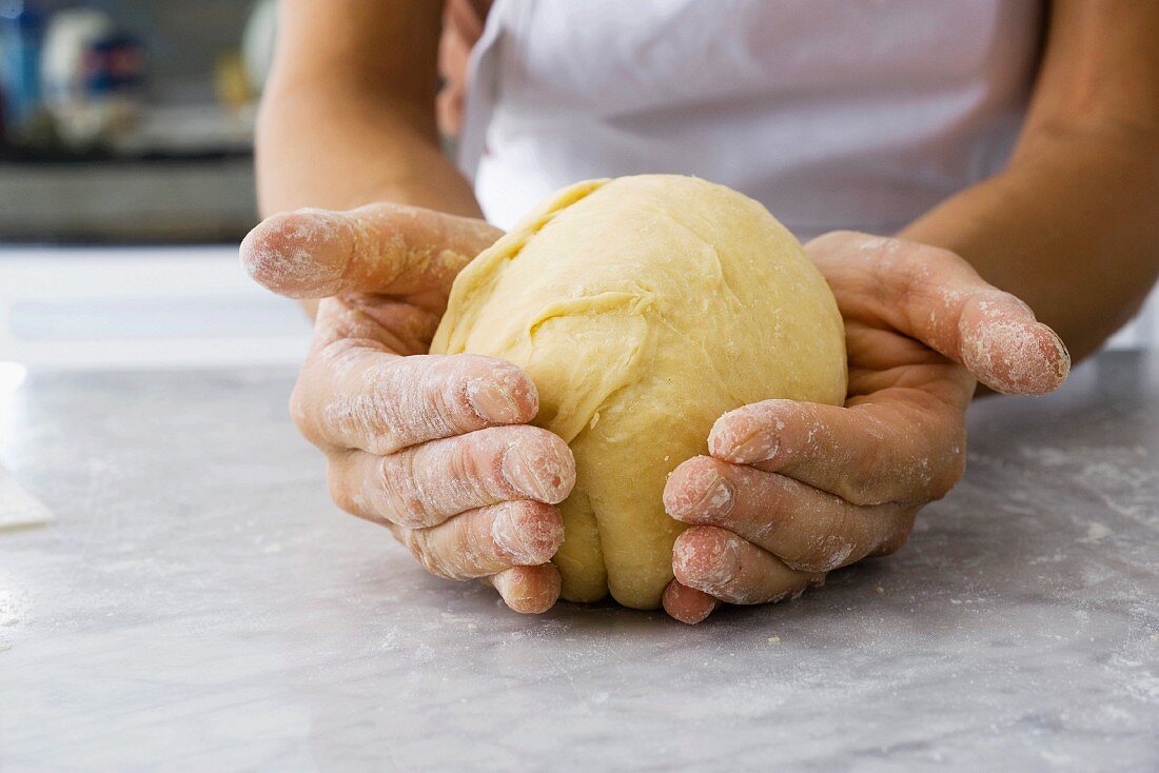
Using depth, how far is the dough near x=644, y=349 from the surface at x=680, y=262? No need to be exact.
About 0.04 metres apart.
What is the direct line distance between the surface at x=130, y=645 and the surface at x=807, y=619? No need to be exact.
0.21 metres
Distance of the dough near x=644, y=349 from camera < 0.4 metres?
no
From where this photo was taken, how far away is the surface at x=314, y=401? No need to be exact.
Approximately 0.59 metres.
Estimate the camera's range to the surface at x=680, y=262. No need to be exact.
It's about 0.58 metres away.
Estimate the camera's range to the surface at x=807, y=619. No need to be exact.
Roughly 0.56 metres from the viewpoint.
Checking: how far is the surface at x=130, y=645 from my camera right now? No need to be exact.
That's 0.56 metres.
